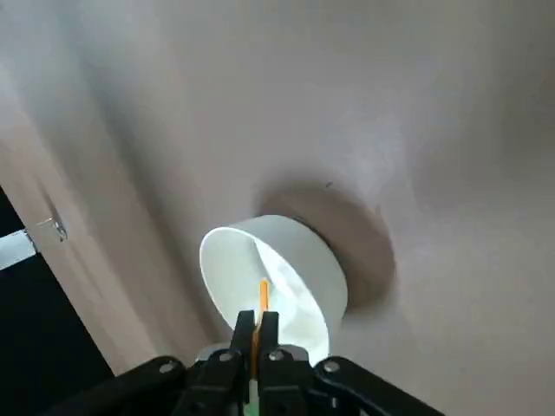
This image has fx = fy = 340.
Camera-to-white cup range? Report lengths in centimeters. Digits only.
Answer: 18.8
